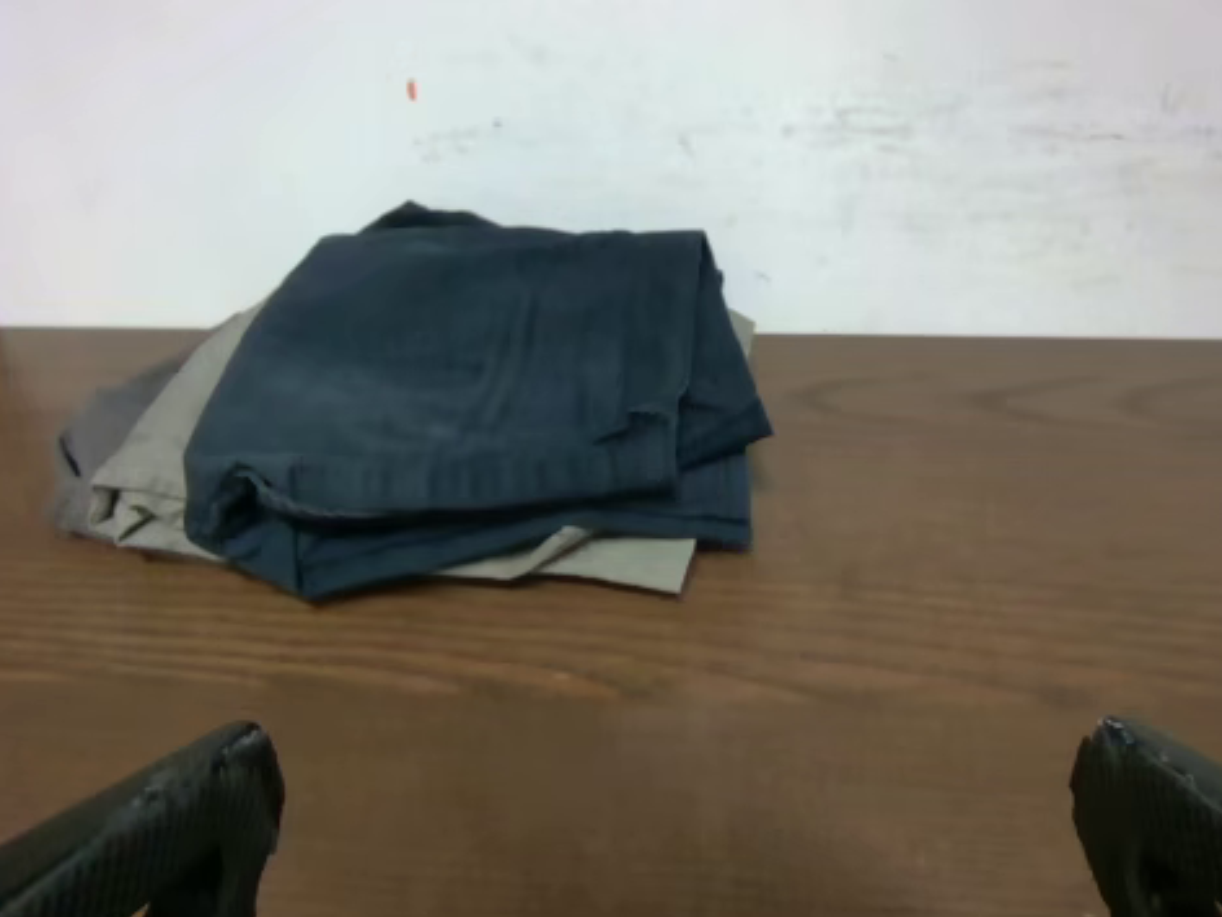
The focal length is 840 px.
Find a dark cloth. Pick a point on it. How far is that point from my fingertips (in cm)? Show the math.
Where the fingertips would meet: at (673, 763), depth ~ 9.5 cm
Dark cloth: at (488, 389), depth ~ 41.5 cm
Forward = object depth - fingertip depth = 41.5 - 9.5 = 32.0 cm
Right of the fingertips ~ -9.4 cm
Down from the fingertips ~ -7.1 cm
Distance = sqrt(forward**2 + right**2 + down**2) = sqrt(32.0**2 + (-9.4)**2 + (-7.1)**2) = 34.1 cm
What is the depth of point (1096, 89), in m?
0.526
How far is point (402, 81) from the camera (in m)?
0.545
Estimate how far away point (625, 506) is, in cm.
36.4
